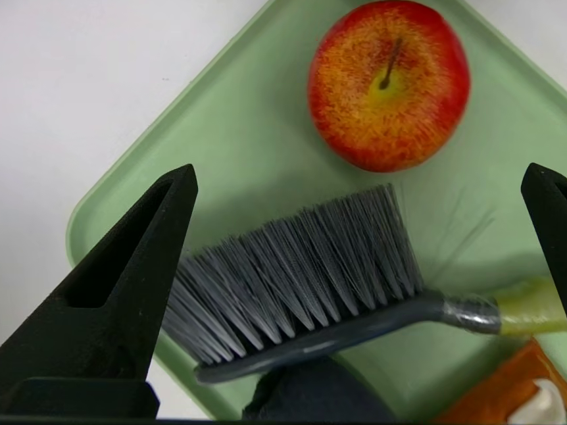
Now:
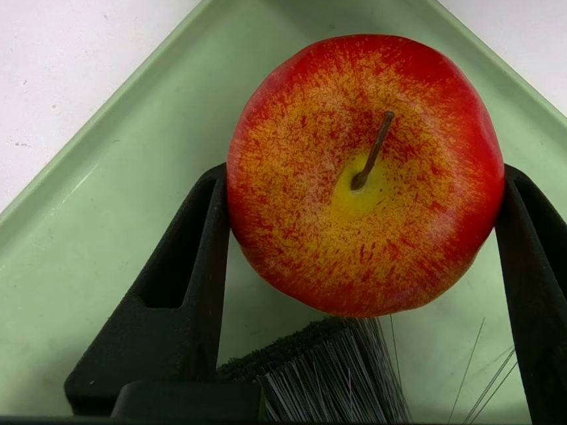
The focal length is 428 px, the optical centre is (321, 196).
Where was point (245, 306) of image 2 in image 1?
[306, 184]
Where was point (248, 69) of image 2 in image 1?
[313, 28]
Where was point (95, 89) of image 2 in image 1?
[214, 42]
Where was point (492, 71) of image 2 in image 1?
[479, 28]
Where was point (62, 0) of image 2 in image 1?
out of view
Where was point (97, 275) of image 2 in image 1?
[212, 160]
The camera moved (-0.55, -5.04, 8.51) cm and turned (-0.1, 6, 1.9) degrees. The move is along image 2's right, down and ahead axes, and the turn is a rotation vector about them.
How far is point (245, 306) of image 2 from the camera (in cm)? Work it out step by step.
In image 1: (306, 184)
Lens distortion: small
Without the rotation = (306, 184) rotated by (0.1, -6, -1.9) degrees = (260, 184)
Shift in y = 184 − 306 = -122 px
Pixels from centre = 184 − 196 = -12 px
Depth = (focal length × move down − pixels from centre × move ahead) / shift = (428 × (-5.04) − (-12) × 8.51) / (-122) = (-2157.12 − (-102.12)) / (-122) = -2055 / (-122) = 16.8 cm
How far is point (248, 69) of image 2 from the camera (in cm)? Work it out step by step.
In image 1: (313, 28)
Lens distortion: small
Without the rotation = (313, 28) rotated by (0.1, -6, -1.9) degrees = (262, 27)
Shift in y = 27 − 69 = -42 px
Pixels from centre = 27 − 196 = -169 px
Depth = (focal length × move down − pixels from centre × move ahead) / shift = (428 × (-5.04) − (-169) × 8.51) / (-42) = (-2157.12 − (-1438.19)) / (-42) = -718.93 / (-42) = 17.1 cm
